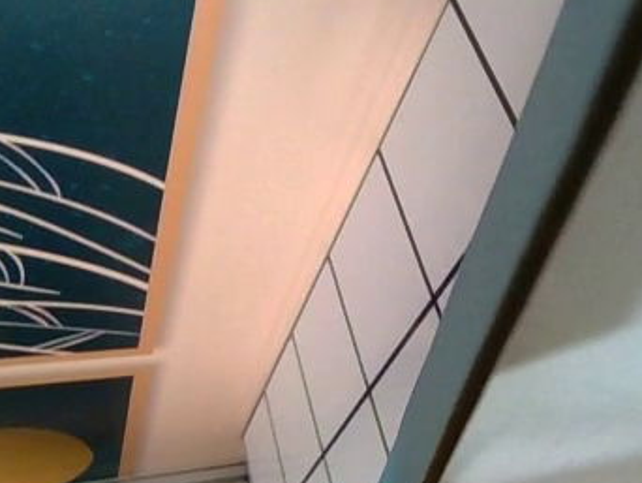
Point (226, 222) sits 439 millimetres from the camera.
Point (6, 341) is at a depth of 489 millimetres.
In camera coordinates, point (30, 256) has a depth of 424 millimetres.
Point (291, 226) sits 456 millimetres from the camera.
